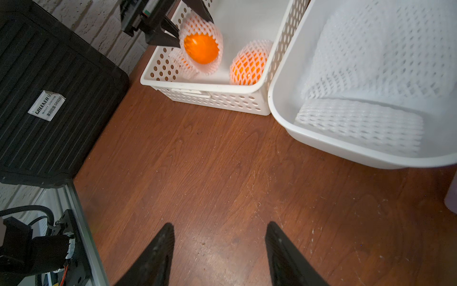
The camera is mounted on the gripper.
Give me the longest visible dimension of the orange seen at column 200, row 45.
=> around 51 millimeters
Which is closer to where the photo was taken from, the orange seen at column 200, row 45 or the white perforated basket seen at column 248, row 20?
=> the orange
